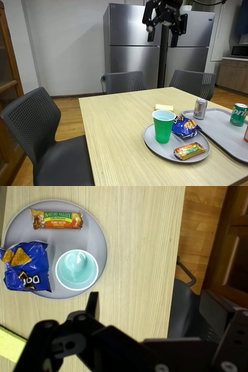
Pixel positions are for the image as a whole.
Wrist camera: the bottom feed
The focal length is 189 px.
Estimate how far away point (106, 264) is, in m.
0.546
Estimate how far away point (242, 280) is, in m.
1.125
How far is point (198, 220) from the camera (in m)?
1.327
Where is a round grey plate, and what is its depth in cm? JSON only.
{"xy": [92, 234], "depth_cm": 51.3}
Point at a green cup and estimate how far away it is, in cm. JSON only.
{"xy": [77, 274], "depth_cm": 51.6}
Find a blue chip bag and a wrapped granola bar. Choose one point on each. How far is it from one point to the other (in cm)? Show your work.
Blue chip bag: at (30, 266), depth ≈ 46.0 cm
Wrapped granola bar: at (57, 219), depth ≈ 46.4 cm
Gap across the image ≈ 13.3 cm
Depth gap = 46.4 − 46.0 = 0.4 cm
Distance = √(gap across the image² + depth gap²) = √(13.3² + 0.4²) = 13.3 cm
